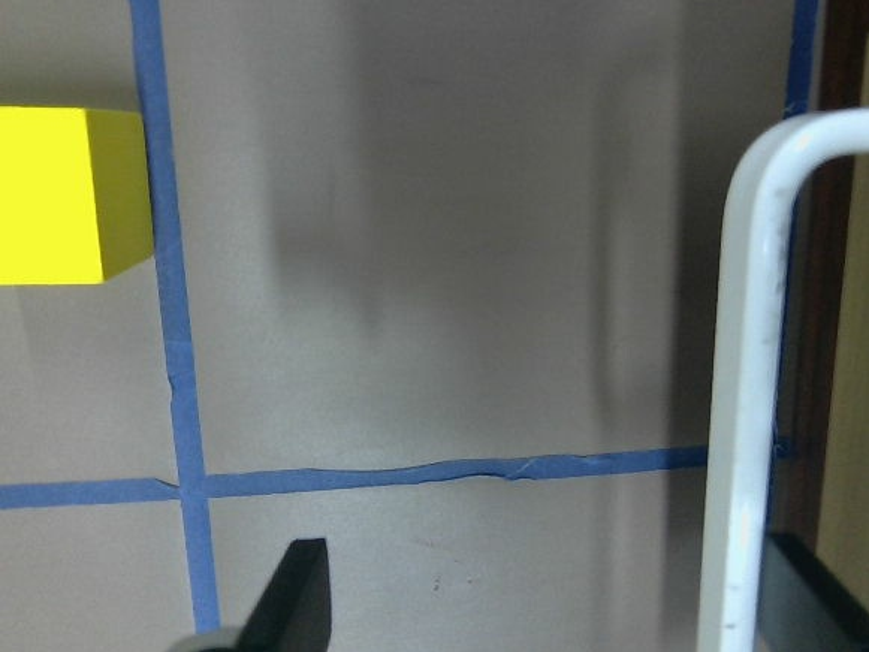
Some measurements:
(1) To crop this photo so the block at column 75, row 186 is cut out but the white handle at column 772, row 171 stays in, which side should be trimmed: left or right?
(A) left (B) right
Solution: (A)
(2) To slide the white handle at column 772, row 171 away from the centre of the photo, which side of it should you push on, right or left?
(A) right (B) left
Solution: (B)
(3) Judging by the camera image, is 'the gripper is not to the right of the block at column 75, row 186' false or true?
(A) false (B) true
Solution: (A)
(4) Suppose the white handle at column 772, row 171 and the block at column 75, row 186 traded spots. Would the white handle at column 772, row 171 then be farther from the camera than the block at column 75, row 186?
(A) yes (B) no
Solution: (A)
